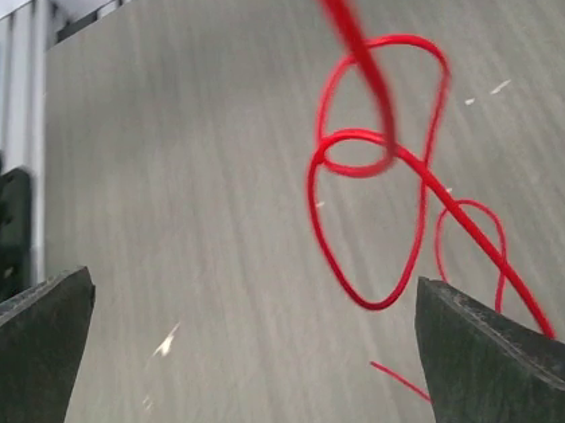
Is point (232, 2) nearer to the camera than point (413, 153), or the other way round?
Answer:
point (413, 153)
depth of point (238, 241)
Answer in centimeters.
Answer:
36.2 centimeters
what's the real distance point (232, 2) to point (74, 400)
Answer in centimeters.
Answer:
31.3 centimeters
point (84, 87) or point (533, 134) nearer to camera
Answer:
point (533, 134)
What's the range from the camera to point (49, 59)? Answer in centimeters.
Answer:
53.4 centimeters
Work out how far point (74, 400) is from the camera's viewpoint. Answer in centimeters.
Answer:
36.5 centimeters
